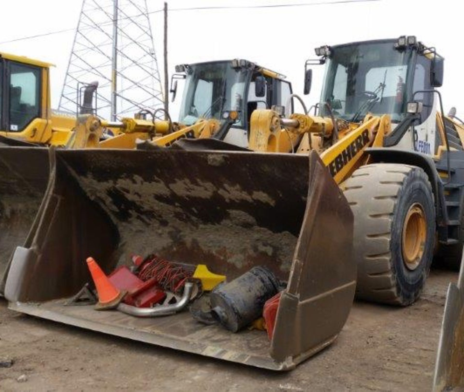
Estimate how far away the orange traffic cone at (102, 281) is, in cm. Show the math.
Opposite edges: (91, 256), (101, 310)
True size ~ 39.3 cm
Size in the image = sqrt((101 - 91)**2 + (310 - 256)**2) = 55 px
Focal length ~ 600 px
Depth = focal length * true size / size in the image = 600 * 39.3 / 55 = 428.7 cm
